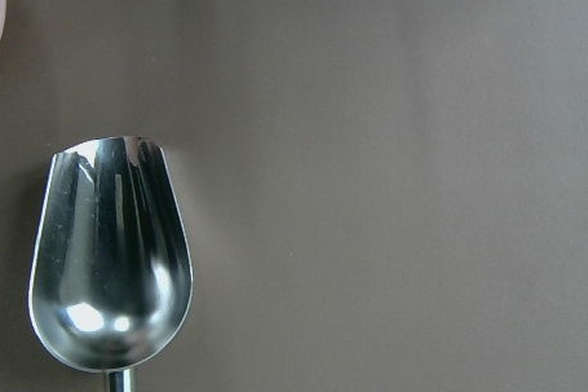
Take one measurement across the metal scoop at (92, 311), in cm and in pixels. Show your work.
True span ≈ 9.0 cm
Edge pixels: (28, 302), (181, 324)
Apparent span = √((181 - 28)² + (324 - 302)²) = 155 px
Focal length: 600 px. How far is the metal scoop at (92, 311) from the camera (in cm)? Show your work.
Distance from the camera = focal length · true span / apparent span = 600 · 9.0 / 155 = 34.8 cm
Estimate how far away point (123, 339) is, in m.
0.365
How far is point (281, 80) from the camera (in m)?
0.402
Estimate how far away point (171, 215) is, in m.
0.379
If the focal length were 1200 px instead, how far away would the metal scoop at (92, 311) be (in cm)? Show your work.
Distance from the camera = focal length · true span / apparent span = 1200 · 9.0 / 155 = 69.7 cm
